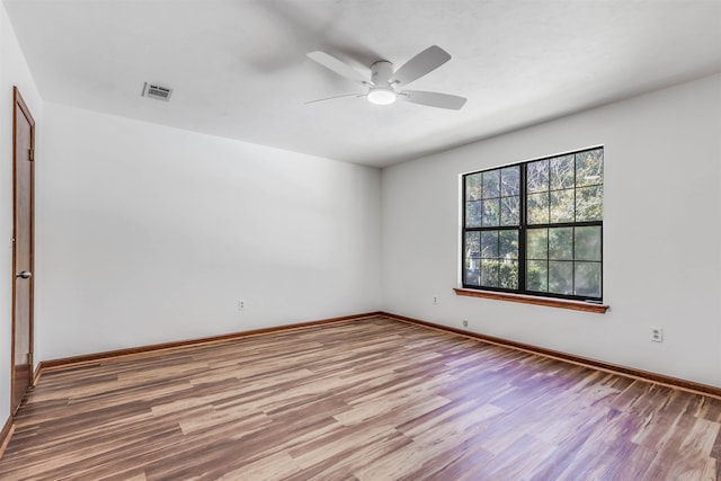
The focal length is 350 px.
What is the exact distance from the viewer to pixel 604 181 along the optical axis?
3346 millimetres

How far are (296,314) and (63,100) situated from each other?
11.4ft

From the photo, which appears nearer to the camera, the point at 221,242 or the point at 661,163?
the point at 661,163

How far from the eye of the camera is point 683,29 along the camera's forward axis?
7.15 feet

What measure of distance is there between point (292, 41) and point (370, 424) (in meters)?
2.57

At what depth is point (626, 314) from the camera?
3.18 metres

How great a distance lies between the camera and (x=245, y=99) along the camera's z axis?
3203 millimetres

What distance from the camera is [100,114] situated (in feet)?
11.6

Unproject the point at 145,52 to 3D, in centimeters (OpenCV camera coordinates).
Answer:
(-151, -132, 244)

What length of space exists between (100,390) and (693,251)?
16.1 feet

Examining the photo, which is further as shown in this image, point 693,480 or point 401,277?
point 401,277

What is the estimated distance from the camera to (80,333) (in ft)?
11.3

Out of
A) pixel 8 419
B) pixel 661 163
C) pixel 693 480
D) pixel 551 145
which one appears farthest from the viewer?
pixel 551 145

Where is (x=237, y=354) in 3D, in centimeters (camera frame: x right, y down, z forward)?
(-133, 123, 374)

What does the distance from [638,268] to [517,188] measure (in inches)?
60.0

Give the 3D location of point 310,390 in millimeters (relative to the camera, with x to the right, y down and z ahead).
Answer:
(-406, 1212, 2811)

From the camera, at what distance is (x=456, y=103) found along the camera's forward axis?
2.69 meters

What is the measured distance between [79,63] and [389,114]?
2.58 meters

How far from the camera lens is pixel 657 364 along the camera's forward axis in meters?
2.99

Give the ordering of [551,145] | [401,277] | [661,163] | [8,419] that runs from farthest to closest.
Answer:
1. [401,277]
2. [551,145]
3. [661,163]
4. [8,419]

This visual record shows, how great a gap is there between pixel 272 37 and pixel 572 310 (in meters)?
3.63

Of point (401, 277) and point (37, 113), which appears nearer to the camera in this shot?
point (37, 113)

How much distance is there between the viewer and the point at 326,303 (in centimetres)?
529
